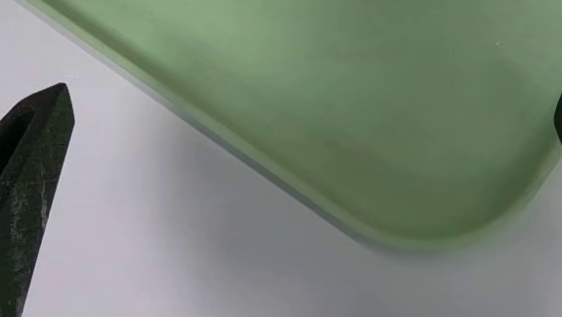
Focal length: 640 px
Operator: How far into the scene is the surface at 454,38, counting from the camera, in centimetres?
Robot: approximately 19.2 centimetres
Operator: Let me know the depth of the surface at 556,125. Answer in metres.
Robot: approximately 0.120 metres
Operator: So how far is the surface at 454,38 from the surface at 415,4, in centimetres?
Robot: approximately 1.6 centimetres
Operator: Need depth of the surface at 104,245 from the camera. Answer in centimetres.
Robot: approximately 20.7 centimetres
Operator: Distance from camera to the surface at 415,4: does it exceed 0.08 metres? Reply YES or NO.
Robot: YES
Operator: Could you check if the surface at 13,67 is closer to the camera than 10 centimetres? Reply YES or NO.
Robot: NO
